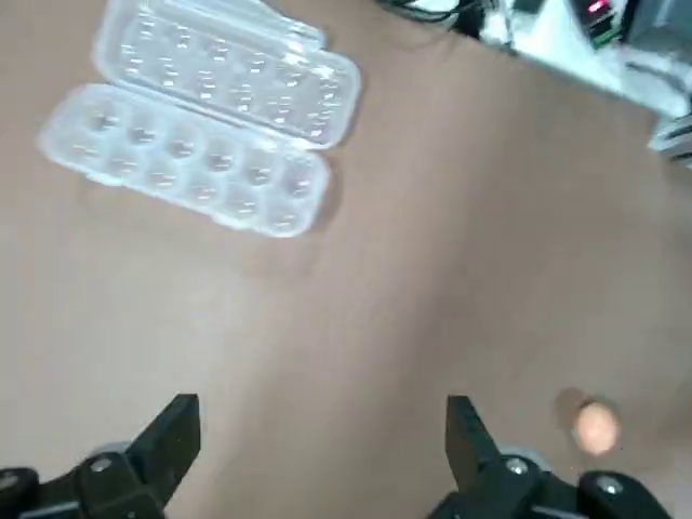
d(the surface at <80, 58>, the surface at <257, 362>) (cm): 43
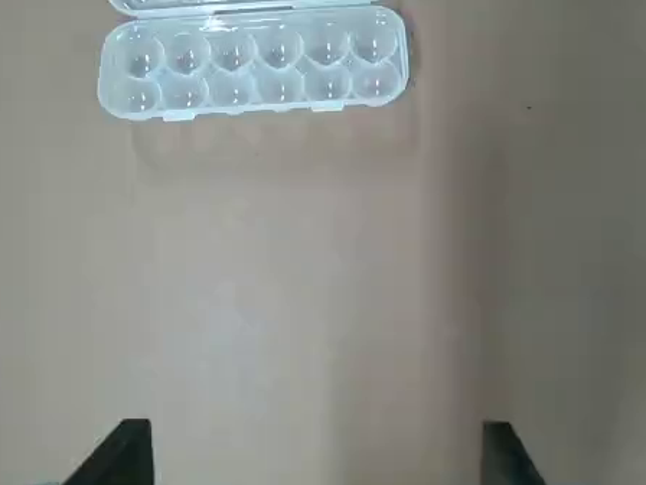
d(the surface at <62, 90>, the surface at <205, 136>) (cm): 16
